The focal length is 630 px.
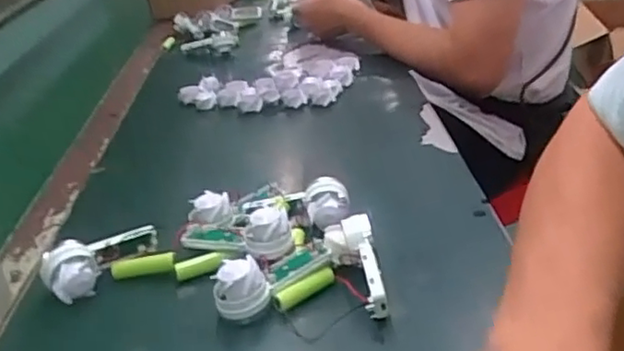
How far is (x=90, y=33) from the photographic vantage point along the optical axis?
153.6 cm

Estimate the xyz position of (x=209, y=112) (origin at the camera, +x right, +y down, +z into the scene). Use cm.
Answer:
(-13.0, -8.0, 80.2)

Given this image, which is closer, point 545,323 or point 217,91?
point 545,323

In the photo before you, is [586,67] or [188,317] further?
[586,67]

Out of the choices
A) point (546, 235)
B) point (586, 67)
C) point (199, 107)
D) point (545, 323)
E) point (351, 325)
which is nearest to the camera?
point (545, 323)

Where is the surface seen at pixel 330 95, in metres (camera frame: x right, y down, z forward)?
(0.023, -0.102, 0.806)

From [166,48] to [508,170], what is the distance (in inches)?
23.13

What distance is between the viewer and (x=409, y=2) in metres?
1.236

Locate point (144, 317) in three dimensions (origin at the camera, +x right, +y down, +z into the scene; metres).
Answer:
(-0.124, 0.105, 0.467)

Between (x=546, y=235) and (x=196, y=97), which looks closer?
(x=546, y=235)

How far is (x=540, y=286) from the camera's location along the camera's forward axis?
1.031 feet

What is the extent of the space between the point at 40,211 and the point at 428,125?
1.391ft

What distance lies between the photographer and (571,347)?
0.276 meters

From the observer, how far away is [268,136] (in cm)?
75.2

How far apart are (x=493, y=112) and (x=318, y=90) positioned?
32.6cm

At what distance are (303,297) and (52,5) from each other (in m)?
1.287

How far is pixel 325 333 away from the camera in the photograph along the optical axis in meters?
0.444

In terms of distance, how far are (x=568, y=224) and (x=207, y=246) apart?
0.928 ft

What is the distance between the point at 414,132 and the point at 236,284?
0.343 m

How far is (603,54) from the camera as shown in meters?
2.160

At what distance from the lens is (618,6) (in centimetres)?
222.9

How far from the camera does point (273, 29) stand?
112.4cm

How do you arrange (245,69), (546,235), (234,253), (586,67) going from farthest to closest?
(586,67), (245,69), (234,253), (546,235)
